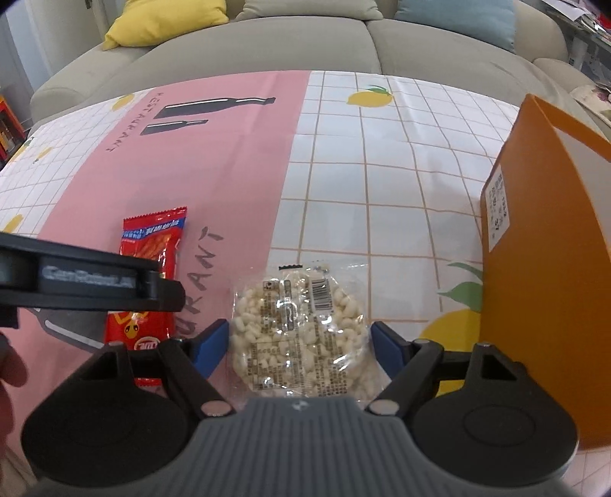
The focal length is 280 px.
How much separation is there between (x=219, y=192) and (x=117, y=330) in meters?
0.139

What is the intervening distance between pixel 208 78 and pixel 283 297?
0.441 meters

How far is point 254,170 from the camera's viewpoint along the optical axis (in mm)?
247

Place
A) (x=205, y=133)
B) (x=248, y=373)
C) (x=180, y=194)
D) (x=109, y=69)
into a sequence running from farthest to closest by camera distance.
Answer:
(x=109, y=69) > (x=205, y=133) > (x=180, y=194) > (x=248, y=373)

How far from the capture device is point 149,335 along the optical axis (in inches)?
6.11

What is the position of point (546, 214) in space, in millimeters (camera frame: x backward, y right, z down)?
(-105, 125, -22)

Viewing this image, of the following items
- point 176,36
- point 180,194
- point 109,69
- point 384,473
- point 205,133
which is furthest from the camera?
point 176,36

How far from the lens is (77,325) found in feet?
0.553

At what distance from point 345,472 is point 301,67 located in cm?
51.2

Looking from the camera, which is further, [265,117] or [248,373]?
[265,117]

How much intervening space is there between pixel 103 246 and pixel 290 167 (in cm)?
18.3

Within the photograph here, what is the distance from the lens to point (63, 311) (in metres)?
0.174

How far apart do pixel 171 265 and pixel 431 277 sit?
178mm

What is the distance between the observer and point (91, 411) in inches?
1.80

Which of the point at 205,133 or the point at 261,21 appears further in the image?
the point at 261,21

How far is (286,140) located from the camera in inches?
10.64

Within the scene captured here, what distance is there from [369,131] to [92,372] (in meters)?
0.303

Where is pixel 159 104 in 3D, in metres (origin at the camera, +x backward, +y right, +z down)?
(-0.356, -0.220, -0.237)

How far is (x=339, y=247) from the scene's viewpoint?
7.84 inches

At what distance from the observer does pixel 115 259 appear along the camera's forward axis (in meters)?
0.077

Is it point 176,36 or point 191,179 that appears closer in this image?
point 191,179

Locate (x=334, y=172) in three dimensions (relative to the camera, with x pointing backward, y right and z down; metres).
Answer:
(-0.241, 0.028, -0.075)

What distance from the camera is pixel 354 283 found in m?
0.182
